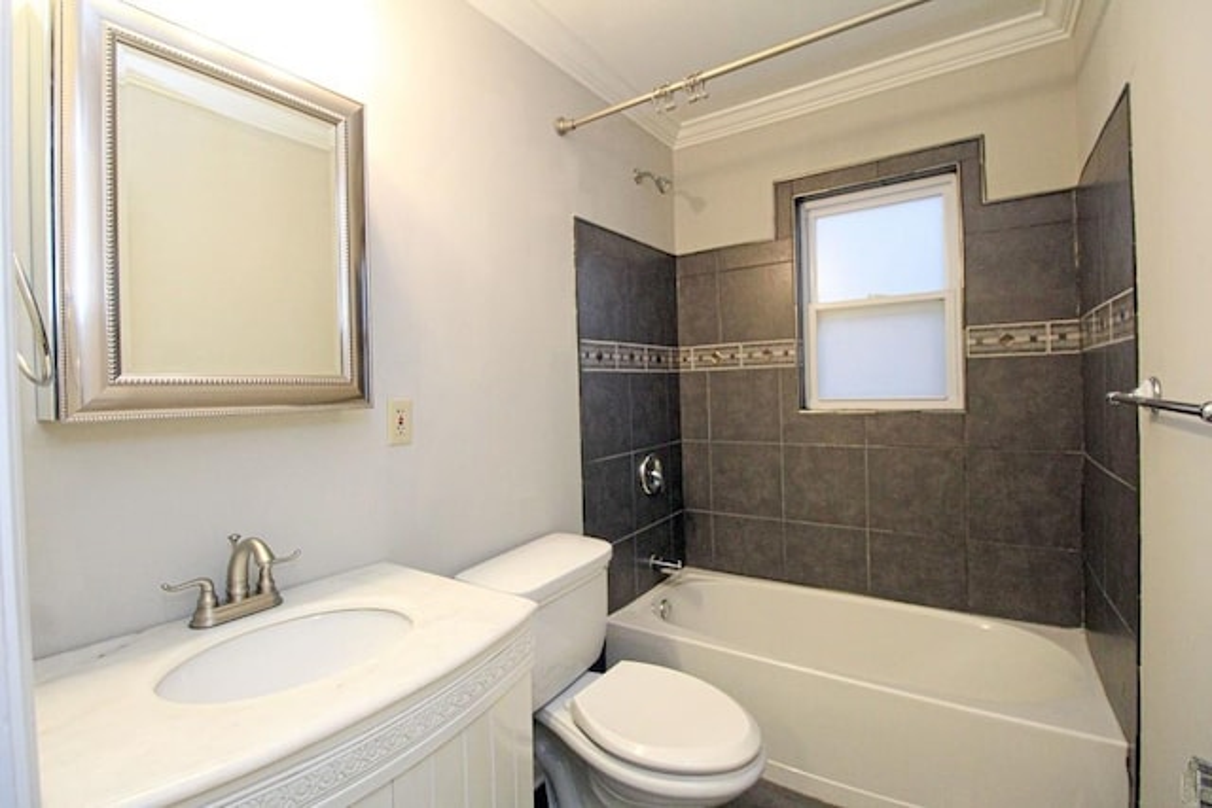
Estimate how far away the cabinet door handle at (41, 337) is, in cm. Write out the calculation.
Edges: (21, 261), (26, 379)
Physical size ≈ 17.5 cm
Apparent size = sqrt((26 - 21)^2 + (379 - 261)^2) = 118 px
Focal length ≈ 550 px
Depth = focal length * physical size / apparent size = 550 * 17.5 / 118 = 81.6 cm
